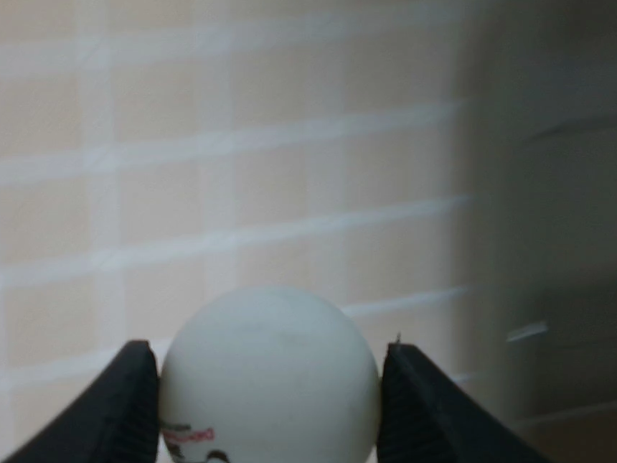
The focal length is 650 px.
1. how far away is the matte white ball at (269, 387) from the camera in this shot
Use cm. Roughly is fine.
10 centimetres
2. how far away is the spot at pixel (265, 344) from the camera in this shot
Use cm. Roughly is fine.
11 centimetres
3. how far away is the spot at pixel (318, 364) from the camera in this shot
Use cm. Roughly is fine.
11 centimetres
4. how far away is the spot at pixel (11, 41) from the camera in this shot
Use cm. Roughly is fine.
25 centimetres
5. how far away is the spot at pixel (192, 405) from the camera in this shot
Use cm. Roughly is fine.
10 centimetres
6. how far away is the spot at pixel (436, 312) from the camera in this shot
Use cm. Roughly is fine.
30 centimetres
